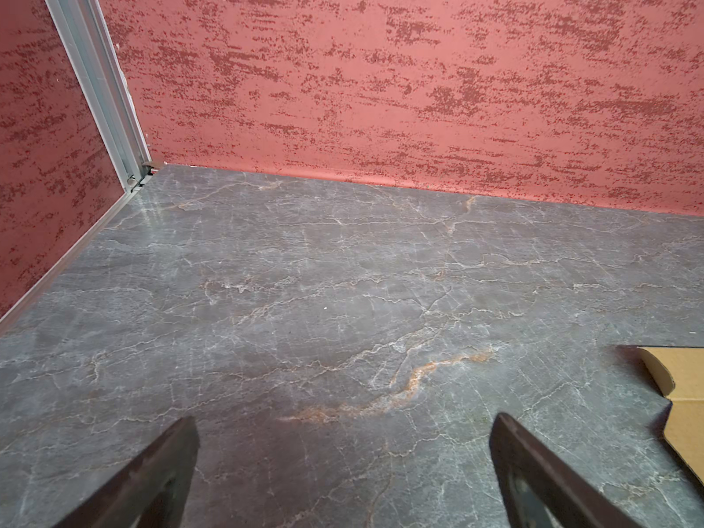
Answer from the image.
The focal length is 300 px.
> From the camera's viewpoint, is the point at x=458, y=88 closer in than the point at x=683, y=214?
yep
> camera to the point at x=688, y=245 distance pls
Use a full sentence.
The range from the camera to the point at x=688, y=245 is 0.405 m.
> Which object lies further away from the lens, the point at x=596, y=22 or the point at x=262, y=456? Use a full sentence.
Of the point at x=596, y=22 and the point at x=262, y=456, the camera is farther from the point at x=596, y=22.
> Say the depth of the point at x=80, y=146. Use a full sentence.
Seen from the camera, the point at x=80, y=146 lies at a depth of 0.338 m.
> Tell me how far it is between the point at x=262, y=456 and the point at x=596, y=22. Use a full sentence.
Taking depth into account, the point at x=262, y=456 and the point at x=596, y=22 are 0.504 m apart.
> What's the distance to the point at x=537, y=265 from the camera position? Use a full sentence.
The z-distance from the camera to the point at x=537, y=265 is 0.339 m.
